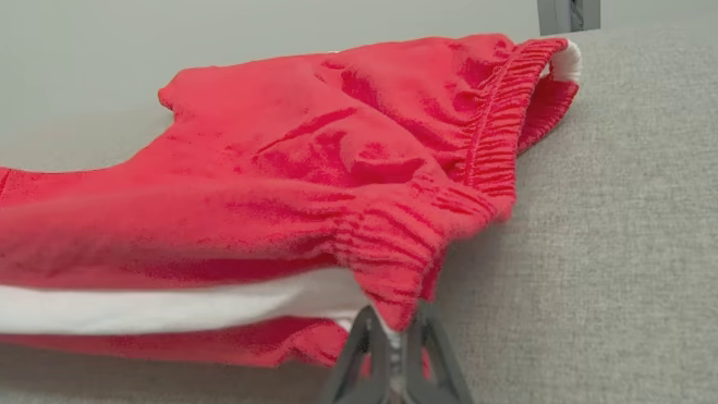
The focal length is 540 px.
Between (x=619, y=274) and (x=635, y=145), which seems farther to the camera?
(x=635, y=145)

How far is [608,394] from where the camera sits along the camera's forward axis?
0.126 metres

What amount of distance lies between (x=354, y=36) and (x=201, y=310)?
504 millimetres

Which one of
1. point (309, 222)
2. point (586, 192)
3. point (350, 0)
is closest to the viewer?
point (309, 222)

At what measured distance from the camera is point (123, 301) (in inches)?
6.18

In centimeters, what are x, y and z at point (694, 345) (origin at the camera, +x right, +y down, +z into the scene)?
(8.5, 3.7, 12.9)

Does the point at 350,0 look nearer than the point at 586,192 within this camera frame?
No

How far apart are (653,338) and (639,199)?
0.187 ft

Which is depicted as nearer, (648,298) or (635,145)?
(648,298)

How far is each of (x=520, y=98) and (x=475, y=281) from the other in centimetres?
7.1

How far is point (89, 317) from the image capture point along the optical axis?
15.7cm

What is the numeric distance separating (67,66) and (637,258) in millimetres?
790

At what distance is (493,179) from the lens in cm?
18.0

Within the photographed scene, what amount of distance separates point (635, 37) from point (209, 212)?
0.242 m

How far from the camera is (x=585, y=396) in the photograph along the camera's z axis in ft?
0.418

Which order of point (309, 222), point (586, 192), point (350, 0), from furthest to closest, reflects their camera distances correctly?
point (350, 0)
point (586, 192)
point (309, 222)

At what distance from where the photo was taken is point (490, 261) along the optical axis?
17.0 centimetres

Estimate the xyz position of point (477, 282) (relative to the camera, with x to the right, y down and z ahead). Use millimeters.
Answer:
(37, 26, 165)

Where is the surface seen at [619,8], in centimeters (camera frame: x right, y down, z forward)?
(24.8, -18.5, 50.2)

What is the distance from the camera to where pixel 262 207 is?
145mm

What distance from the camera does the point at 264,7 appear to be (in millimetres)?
609

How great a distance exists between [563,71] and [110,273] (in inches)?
7.29

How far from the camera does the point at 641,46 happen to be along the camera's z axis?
26.4 centimetres
